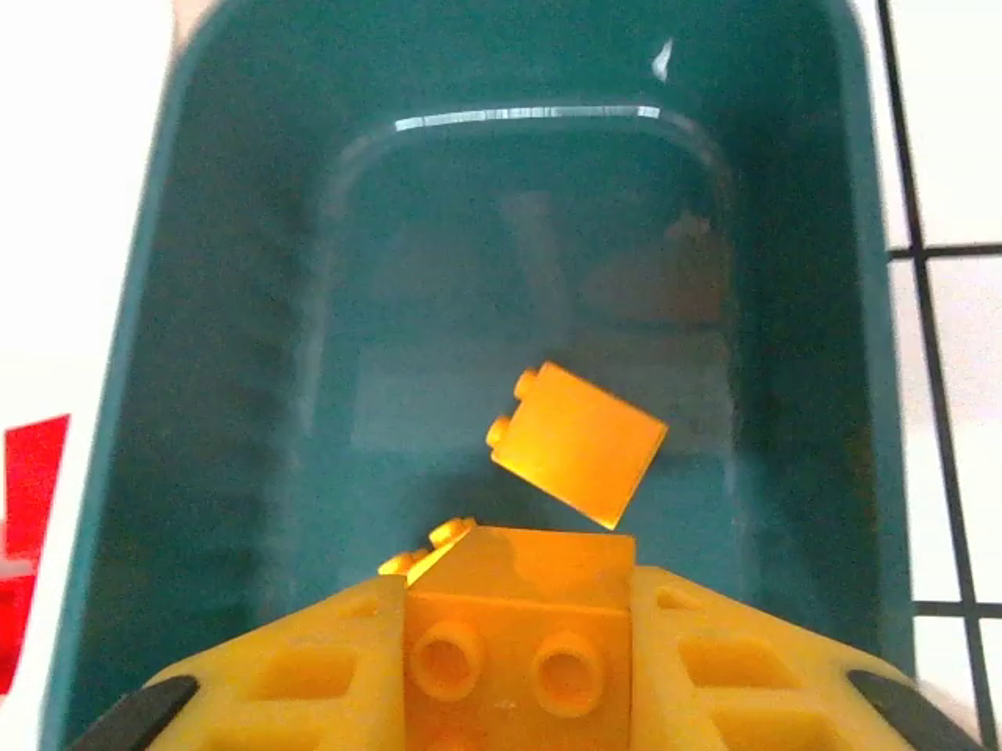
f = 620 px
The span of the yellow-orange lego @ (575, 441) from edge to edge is 4 cm.
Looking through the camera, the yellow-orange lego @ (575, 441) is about 17 cm away.
